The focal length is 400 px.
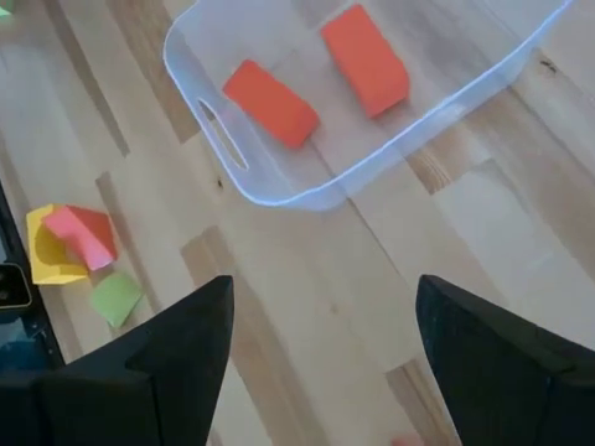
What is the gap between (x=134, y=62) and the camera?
1.167 feet

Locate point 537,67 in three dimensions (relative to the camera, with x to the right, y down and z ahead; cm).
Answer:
(14.9, -9.7, 25.2)

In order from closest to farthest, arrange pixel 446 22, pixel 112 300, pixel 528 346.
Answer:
1. pixel 528 346
2. pixel 446 22
3. pixel 112 300

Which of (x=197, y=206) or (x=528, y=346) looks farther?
(x=197, y=206)

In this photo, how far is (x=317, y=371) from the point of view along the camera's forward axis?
0.27 m

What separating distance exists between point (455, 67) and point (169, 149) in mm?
224

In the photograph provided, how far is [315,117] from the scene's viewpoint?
27.5 centimetres

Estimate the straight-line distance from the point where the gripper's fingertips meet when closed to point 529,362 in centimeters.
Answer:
5.4

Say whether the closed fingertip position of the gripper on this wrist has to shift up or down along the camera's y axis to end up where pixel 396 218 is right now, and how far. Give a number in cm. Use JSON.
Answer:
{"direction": "up", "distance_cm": 2.2}

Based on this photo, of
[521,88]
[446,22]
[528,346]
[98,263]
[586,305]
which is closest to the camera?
[528,346]

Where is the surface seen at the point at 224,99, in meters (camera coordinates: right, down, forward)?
(-0.053, -0.089, 0.290)

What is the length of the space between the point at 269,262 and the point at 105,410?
0.794 feet

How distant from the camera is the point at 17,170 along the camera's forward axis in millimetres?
383

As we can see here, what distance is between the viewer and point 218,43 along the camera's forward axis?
27.8 cm

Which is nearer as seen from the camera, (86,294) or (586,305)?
(586,305)

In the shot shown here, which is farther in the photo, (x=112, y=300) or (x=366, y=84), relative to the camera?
(x=112, y=300)

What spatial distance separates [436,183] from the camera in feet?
0.86

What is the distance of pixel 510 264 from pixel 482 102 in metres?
0.10

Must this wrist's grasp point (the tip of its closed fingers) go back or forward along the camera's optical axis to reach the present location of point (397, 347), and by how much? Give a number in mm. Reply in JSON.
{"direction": "forward", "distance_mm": 146}

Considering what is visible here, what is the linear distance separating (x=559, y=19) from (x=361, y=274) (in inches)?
7.96

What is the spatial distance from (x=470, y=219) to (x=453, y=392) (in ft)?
0.61

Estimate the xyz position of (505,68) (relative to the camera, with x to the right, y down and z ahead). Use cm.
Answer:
(11.4, -8.5, 22.3)

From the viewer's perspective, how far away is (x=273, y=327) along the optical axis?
282mm

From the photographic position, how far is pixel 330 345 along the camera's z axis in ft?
0.88

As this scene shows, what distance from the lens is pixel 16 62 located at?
1.329 ft

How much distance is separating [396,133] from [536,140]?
0.276 feet

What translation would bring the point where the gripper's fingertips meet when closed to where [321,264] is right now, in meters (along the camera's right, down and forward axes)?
(0.008, 0.009, 0.168)
